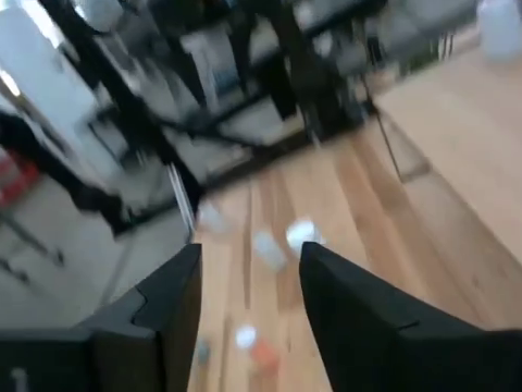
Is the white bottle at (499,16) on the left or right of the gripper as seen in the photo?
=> Right.
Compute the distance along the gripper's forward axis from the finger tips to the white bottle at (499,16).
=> 322 mm.
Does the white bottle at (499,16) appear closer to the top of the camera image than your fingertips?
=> Yes.
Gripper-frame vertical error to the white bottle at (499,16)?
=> Up 107 mm.
